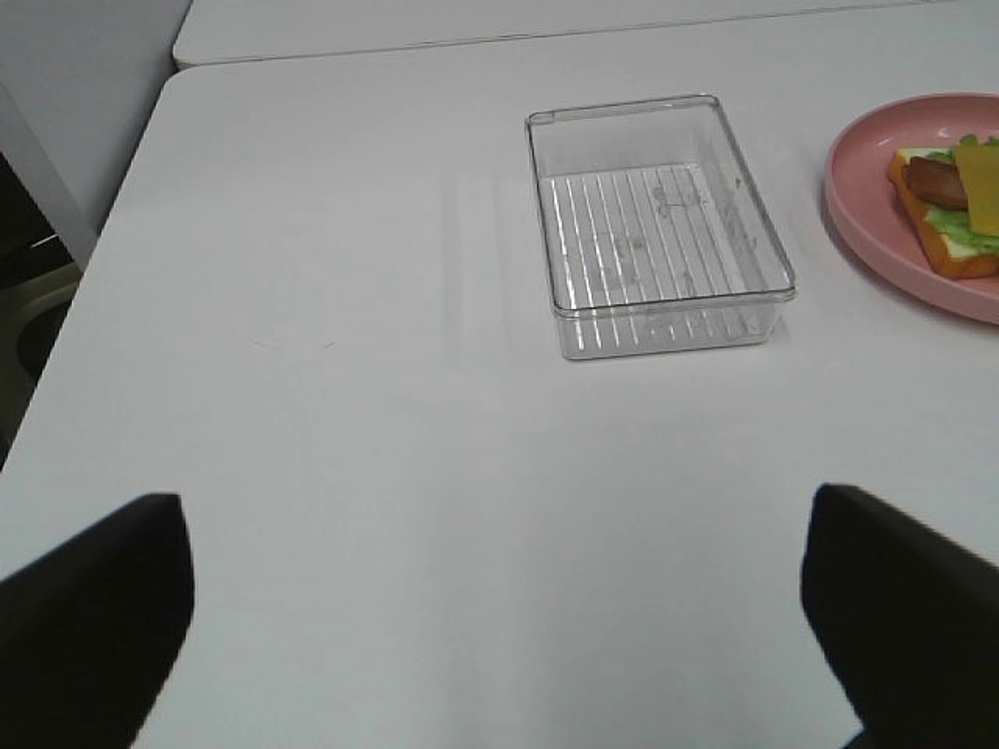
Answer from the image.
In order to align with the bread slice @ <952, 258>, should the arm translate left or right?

right

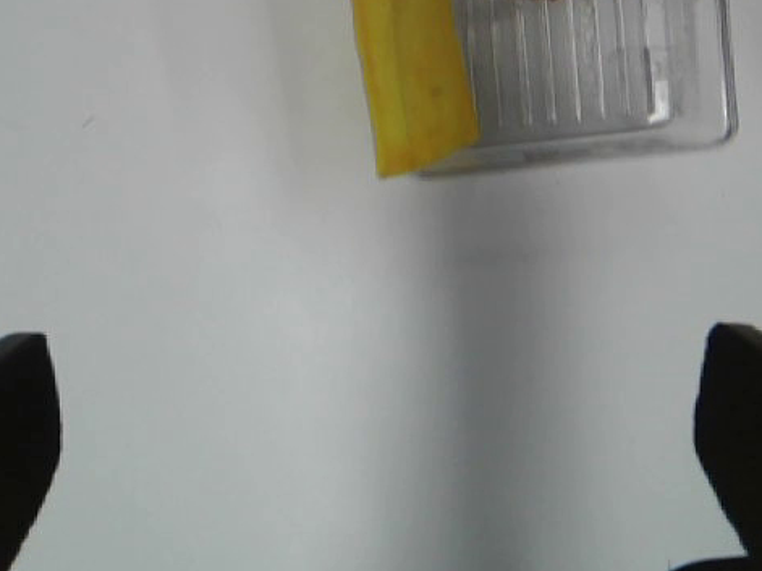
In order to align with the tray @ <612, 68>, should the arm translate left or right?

right

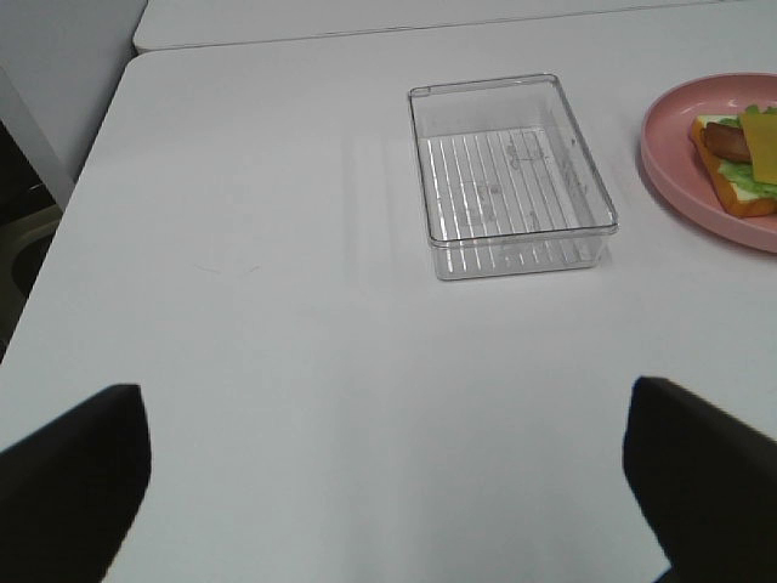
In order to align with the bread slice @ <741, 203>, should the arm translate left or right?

right

